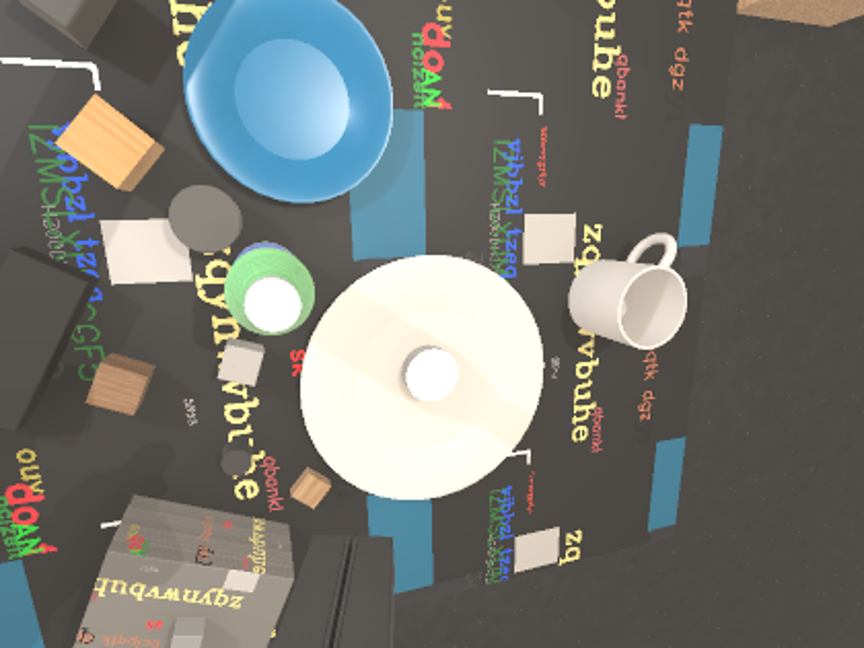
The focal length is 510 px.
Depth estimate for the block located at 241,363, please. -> ~42.3 cm
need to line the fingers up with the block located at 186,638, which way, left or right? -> Left
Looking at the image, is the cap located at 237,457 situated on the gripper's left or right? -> Left
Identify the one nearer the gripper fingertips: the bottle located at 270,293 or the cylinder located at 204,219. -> The bottle
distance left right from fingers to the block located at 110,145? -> 21.1 cm to the left
